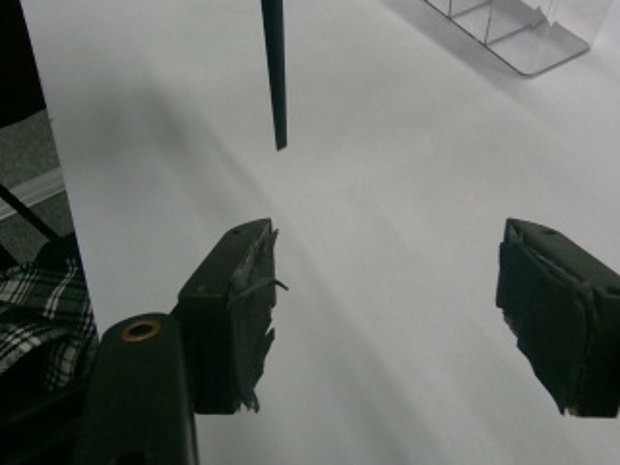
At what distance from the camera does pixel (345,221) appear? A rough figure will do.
9 in
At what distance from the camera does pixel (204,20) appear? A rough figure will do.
14 in
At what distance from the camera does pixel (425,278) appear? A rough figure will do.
8 in
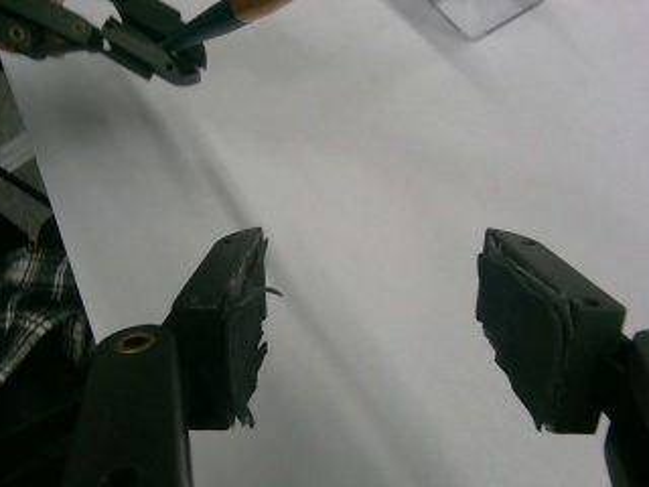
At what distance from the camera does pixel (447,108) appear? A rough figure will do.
10 in
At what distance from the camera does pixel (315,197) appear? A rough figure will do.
10 in
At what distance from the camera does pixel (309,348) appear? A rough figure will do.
9 in
